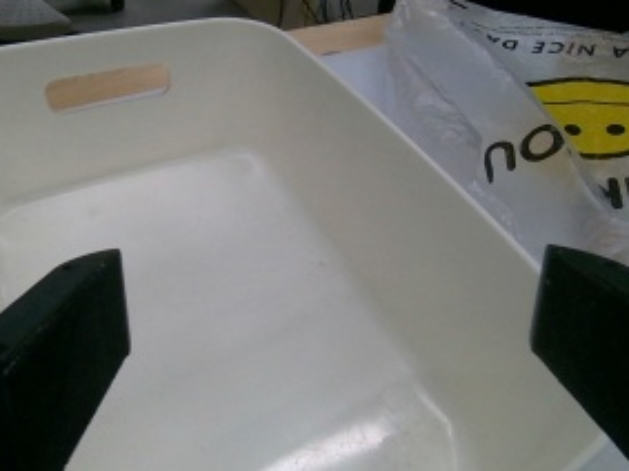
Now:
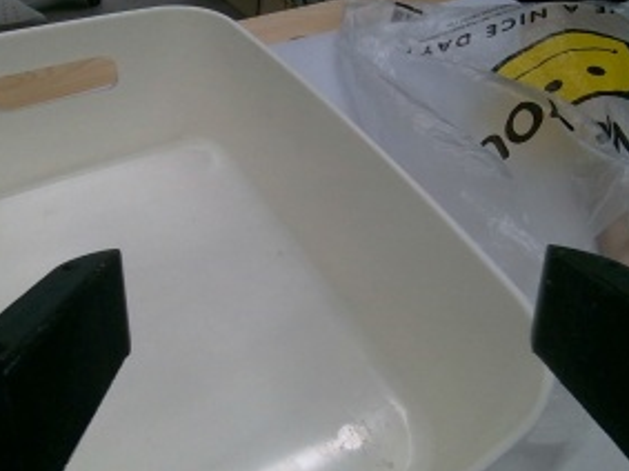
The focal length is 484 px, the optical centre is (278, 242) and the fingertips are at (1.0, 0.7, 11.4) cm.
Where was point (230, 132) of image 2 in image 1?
[272, 141]
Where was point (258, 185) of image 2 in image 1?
[298, 193]
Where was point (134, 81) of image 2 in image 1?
[185, 88]
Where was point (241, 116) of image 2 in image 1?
[286, 126]
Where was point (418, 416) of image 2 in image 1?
[462, 428]
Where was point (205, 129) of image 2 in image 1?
[247, 138]
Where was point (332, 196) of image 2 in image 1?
[377, 206]
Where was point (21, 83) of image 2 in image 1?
[79, 85]
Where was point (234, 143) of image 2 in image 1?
[276, 152]
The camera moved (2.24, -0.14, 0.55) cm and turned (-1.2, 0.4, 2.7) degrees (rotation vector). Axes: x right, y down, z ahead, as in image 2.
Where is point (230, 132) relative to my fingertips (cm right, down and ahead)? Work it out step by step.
Match in image 1: (272, 141)
Lens distortion: small
Corrected for the turn = (272, 141) rotated by (1.2, -0.4, -2.7) degrees = (264, 131)
Disparity in x = 264 - 230 = 34 px
Pixels from centre = 264 - 278 = -14 px
Depth = (focal length * move right - pixels from centre * move ahead) / disparity = (484 * 2.24 - (-14) * 0.55) / 34 = (1084.16 - (-7.7)) / 34 = 1091.86 / 34 = 32.1 cm
Right of the camera = (x - centre x) * depth / focal length = (230 - 278) * 32.1 / 484 = -3.2 cm
Down from the camera = (y - centre y) * depth / focal length = (132 - 242) * 32.1 / 484 = -7.3 cm
Offset = (right, down, depth) - fingertips = (-3.2, -7.3, 32.1) - (1.0, 0.7, 11.4) = (-4.2, -8.0, 20.7) cm
If I closed now, would that point be between the fingertips? no
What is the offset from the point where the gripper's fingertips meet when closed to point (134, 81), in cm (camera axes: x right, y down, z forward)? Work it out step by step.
Match in image 1: (185, 88)
Lens distortion: small
Corrected for the turn = (185, 88) rotated by (1.2, -0.4, -2.7) degrees = (173, 81)
Disparity in x = 173 - 134 = 39 px
Pixels from centre = 173 - 278 = -105 px
Depth = (focal length * move right - pixels from centre * move ahead) / disparity = (484 * 2.24 - (-105) * 0.55) / 39 = (1084.16 - (-57.75)) / 39 = 1141.91 / 39 = 29.3 cm
Right of the camera = (x - centre x) * depth / focal length = (134 - 278) * 29.3 / 484 = -8.7 cm
Down from the camera = (y - centre y) * depth / focal length = (81 - 242) * 29.3 / 484 = -9.7 cm
Offset = (right, down, depth) - fingertips = (-8.7, -9.7, 29.3) - (1.0, 0.7, 11.4) = (-9.7, -10.4, 17.9) cm
If I closed now, would that point be between the fingertips? no
